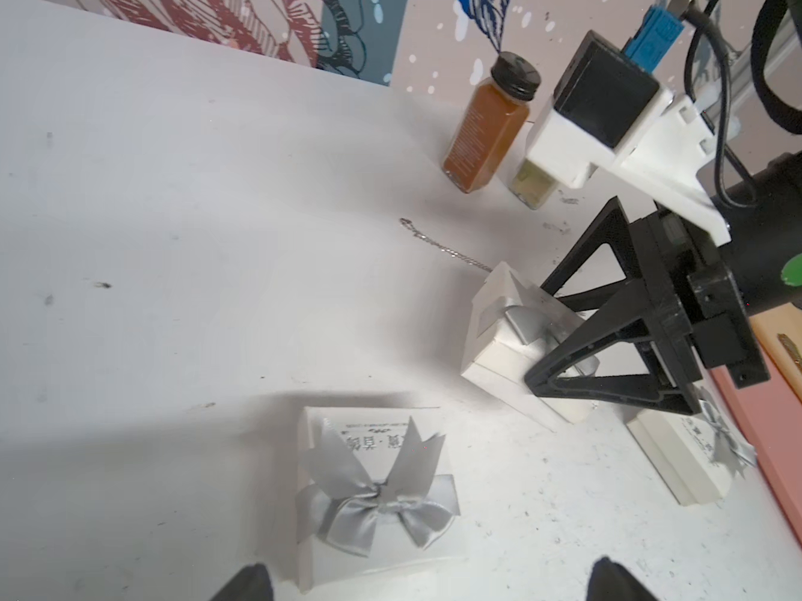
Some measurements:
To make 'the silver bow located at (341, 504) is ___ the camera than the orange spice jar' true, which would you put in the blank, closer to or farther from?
Closer to.
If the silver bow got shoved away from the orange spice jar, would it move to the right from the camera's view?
No.
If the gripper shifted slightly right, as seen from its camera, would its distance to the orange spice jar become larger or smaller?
Smaller.
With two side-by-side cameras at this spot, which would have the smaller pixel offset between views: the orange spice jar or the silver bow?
The orange spice jar.
